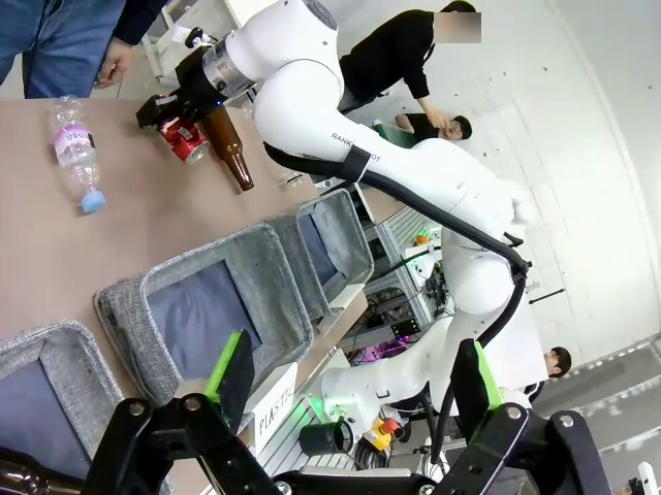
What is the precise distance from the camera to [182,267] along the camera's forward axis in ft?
1.764

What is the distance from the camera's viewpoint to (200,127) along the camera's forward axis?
0.718m

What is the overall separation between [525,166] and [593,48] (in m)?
1.486

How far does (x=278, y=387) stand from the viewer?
528 millimetres

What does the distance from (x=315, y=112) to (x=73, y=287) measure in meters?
0.368

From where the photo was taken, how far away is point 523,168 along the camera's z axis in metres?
3.286

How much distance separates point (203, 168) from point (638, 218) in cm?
397.1

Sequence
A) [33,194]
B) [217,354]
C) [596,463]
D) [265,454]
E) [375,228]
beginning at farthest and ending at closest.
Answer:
[375,228] > [265,454] > [217,354] > [33,194] > [596,463]

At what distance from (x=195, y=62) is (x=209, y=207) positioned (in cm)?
28.3

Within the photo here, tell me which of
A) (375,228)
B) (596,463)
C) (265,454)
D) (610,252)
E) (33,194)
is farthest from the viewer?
(610,252)

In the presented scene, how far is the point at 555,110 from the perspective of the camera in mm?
2998

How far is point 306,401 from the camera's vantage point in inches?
35.90

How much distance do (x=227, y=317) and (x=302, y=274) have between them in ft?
0.583

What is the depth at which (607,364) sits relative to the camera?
3.223 m

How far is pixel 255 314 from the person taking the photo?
65.0 cm

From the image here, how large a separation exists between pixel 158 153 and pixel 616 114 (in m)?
3.908

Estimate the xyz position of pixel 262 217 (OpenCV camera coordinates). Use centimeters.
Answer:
(-16.4, -10.9, 79.7)

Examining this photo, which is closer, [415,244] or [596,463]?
[596,463]

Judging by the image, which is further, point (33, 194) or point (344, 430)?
point (344, 430)

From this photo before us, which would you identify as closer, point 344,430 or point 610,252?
point 344,430

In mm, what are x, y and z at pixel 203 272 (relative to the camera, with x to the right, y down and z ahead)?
(-224, 10, 595)

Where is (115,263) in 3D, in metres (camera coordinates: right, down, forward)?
(-0.312, -0.005, 0.458)

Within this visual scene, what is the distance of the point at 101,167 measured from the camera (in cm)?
49.2
